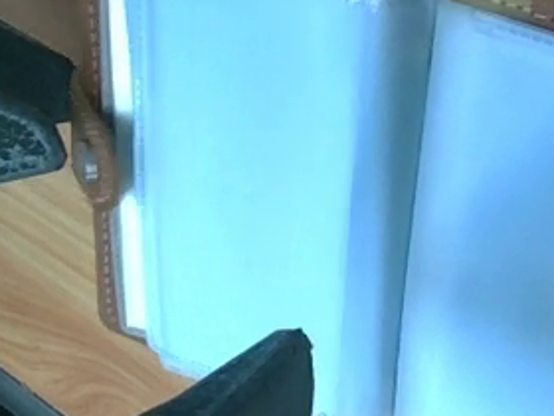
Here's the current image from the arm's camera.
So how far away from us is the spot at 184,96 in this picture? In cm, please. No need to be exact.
18 centimetres
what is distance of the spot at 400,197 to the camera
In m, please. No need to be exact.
0.16 metres
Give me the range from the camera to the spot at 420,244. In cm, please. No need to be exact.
16 centimetres
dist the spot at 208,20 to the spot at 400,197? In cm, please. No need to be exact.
5 centimetres
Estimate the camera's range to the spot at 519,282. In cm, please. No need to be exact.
15 centimetres
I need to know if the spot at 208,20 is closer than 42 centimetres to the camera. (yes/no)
yes
